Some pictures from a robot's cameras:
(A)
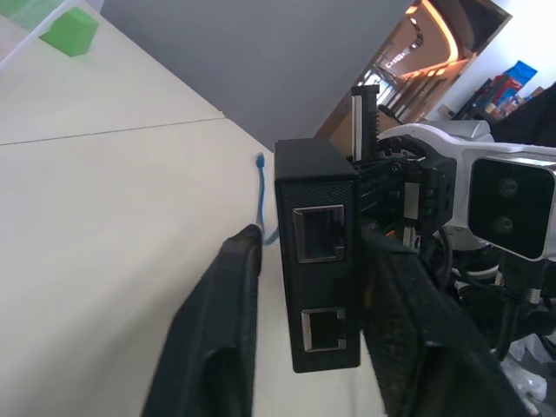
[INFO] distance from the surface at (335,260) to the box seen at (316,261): 0.5 centimetres.
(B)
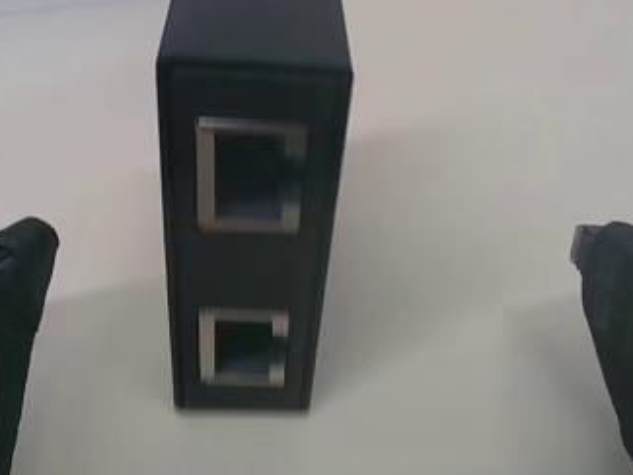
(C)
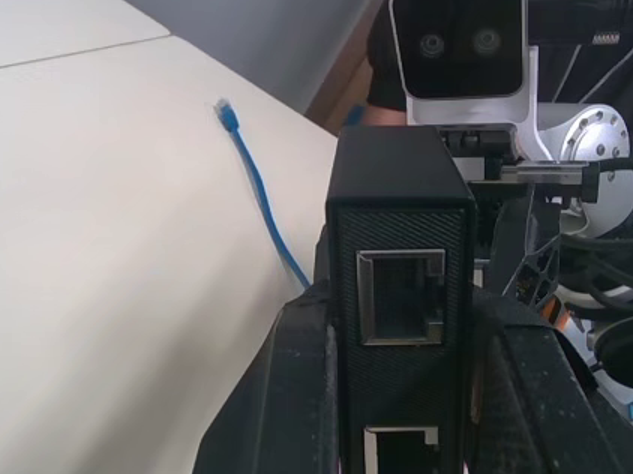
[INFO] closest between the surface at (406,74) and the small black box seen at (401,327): The small black box seen at (401,327).
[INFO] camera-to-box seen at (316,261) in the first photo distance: 9.2 centimetres.
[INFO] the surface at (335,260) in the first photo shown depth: 9.2 centimetres.
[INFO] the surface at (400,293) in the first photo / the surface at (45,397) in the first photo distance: 18.0 centimetres.
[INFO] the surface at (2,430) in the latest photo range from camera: 20.7 centimetres.
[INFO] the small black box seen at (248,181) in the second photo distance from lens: 8.3 centimetres.
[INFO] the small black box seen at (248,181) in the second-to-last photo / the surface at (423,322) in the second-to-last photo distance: 5.0 centimetres.
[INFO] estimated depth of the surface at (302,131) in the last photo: 66.0 centimetres.
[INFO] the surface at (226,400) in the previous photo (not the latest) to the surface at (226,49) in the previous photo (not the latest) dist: 5.2 centimetres.
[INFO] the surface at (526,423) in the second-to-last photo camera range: 11.1 centimetres.
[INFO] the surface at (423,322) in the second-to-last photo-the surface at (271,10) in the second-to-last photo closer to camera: The surface at (271,10) in the second-to-last photo.
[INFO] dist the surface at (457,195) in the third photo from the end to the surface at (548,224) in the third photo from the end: 4.2 centimetres.
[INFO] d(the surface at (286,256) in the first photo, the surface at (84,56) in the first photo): 53.0 centimetres.
